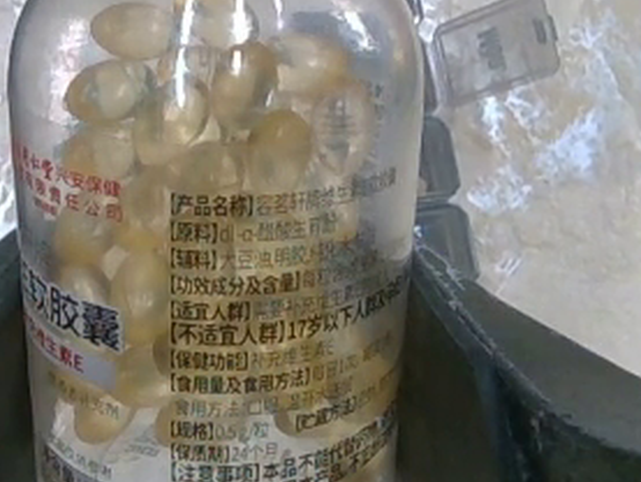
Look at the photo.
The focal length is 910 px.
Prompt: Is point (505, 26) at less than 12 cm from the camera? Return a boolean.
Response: false

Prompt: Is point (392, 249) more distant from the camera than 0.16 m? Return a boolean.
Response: false

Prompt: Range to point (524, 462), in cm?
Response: 8 cm

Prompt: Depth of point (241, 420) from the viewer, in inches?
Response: 4 in

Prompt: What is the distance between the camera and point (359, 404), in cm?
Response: 11 cm

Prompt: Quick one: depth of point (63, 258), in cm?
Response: 10 cm

